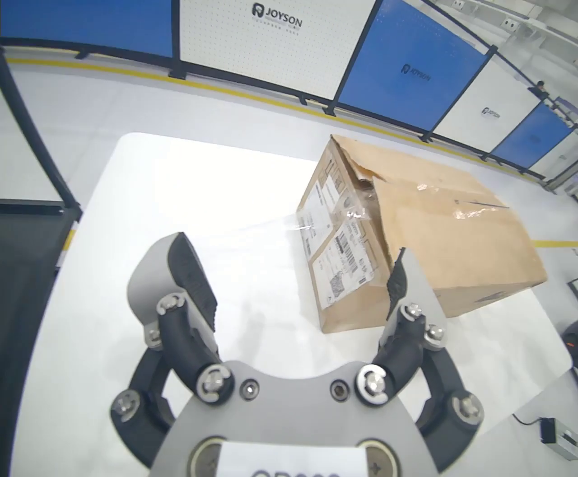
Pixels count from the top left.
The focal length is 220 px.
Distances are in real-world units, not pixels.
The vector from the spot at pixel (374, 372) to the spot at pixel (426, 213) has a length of 9.6 inches.
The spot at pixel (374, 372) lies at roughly 2.4 inches from the camera.
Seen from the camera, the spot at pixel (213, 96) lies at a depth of 69.3 inches.
